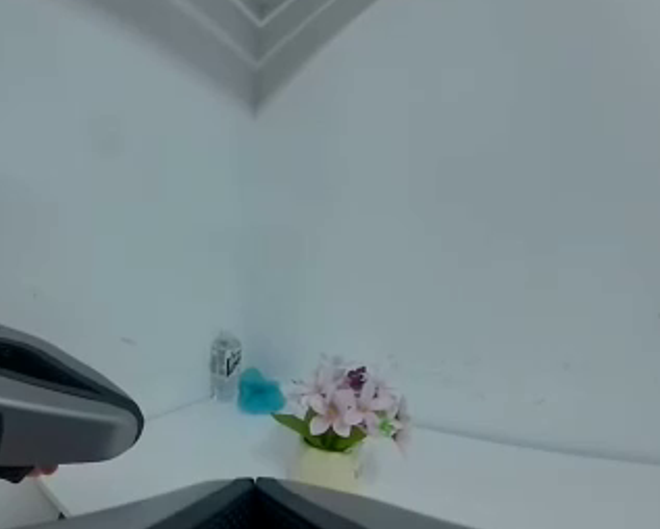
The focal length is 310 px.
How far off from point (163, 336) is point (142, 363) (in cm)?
7.3

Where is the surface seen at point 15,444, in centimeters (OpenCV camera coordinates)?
(-10.8, 5.9, 6.3)

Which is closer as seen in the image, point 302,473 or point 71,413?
point 71,413

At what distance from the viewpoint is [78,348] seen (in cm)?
39.5

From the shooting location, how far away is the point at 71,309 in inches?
15.50

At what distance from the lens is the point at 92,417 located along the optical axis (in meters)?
0.086

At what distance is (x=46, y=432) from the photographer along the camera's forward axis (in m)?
0.072

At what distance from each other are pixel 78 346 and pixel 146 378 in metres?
0.163

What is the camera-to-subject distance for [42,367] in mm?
105

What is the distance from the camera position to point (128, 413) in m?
0.101

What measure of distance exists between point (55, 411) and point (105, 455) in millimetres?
29

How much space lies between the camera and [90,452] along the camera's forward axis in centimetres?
8.4

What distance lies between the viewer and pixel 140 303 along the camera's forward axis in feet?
1.713

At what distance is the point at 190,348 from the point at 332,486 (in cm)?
43.8

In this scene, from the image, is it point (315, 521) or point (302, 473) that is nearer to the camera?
point (315, 521)

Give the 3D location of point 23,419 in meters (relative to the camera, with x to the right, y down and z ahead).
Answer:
(-0.103, 0.049, 0.066)

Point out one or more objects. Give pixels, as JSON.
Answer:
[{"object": "flowers", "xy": [342, 413]}]
